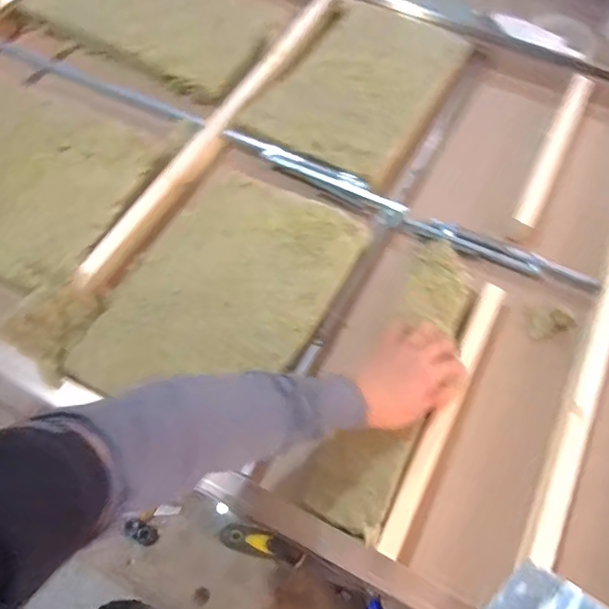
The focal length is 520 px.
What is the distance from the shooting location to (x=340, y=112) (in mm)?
882

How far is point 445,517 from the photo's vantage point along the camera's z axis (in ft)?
2.004

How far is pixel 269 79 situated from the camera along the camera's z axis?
0.940 m

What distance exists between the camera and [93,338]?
2.185 ft

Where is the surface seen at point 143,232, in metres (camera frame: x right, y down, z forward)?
(-0.244, -0.108, 0.788)

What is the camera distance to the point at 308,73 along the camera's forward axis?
0.903m

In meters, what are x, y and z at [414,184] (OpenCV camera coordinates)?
(0.182, -0.197, 0.858)

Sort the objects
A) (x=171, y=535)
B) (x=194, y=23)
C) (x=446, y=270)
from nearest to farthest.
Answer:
(x=171, y=535)
(x=446, y=270)
(x=194, y=23)

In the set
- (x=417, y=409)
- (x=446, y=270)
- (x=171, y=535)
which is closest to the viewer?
(x=417, y=409)

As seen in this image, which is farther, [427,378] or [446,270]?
[446,270]

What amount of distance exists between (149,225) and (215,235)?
0.384ft

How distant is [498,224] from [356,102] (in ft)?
1.060

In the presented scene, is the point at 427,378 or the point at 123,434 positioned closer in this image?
the point at 123,434

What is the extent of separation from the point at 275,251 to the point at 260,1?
23.53 inches

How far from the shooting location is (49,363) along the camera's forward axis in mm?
637

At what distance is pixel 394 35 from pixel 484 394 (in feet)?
2.410

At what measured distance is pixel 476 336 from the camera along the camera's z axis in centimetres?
68.9

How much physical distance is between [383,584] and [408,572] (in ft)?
0.102

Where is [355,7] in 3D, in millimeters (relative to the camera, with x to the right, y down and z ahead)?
(104, -606, 1080)

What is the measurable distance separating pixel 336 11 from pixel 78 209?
68.2cm

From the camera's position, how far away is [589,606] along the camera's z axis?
0.423 metres

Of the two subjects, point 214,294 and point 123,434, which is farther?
point 214,294

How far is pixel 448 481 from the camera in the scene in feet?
2.081
